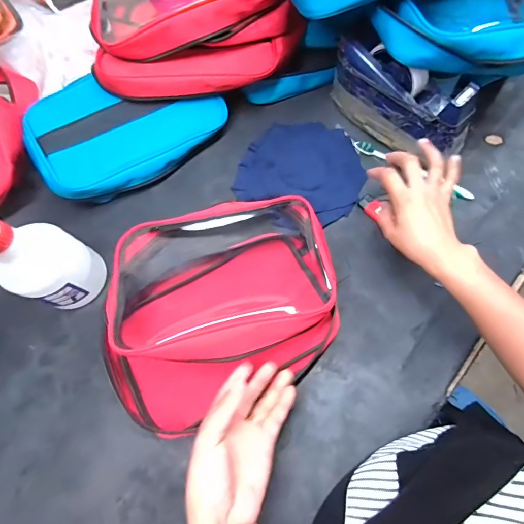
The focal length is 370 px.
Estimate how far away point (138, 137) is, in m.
0.487
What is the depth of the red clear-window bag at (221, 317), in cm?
42.8
